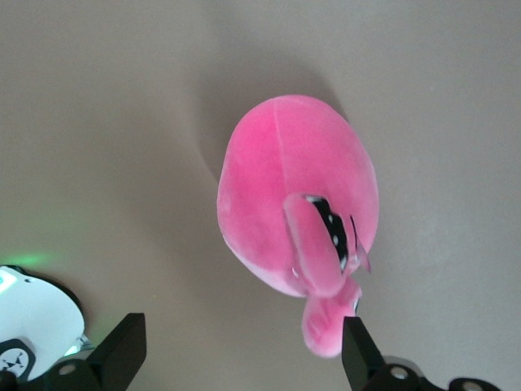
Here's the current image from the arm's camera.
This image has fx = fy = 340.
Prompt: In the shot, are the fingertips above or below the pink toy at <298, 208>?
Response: Below

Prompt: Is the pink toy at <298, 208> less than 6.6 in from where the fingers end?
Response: Yep

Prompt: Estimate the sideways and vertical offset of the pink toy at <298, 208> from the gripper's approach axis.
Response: Right by 1.2 in, up by 2.4 in

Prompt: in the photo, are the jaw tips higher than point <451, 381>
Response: Yep

